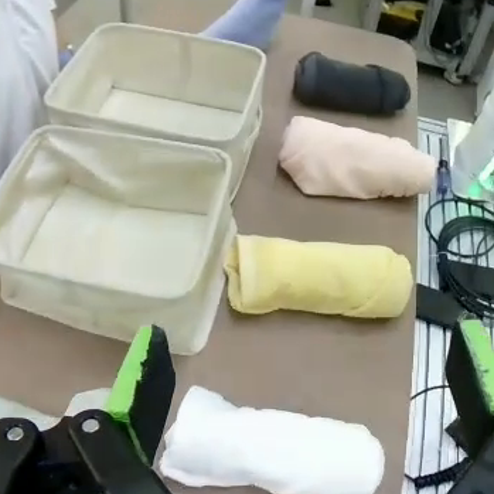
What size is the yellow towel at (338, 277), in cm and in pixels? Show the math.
Physical span ≈ 23.4 cm
Endpoints: (226, 274), (412, 280)
Apparent span = √((412 − 226)² + (280 − 274)²) = 186 px
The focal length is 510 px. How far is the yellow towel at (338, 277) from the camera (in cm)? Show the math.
Distance = focal length × physical span / apparent span = 510 × 23.4 / 186 = 64.2 cm
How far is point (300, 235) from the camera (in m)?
0.725
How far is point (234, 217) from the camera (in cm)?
72.6
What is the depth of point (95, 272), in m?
0.631
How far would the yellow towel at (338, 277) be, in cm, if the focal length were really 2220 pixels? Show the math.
Distance = focal length × physical span / apparent span = 2220 × 23.4 / 186 = 279.3 cm
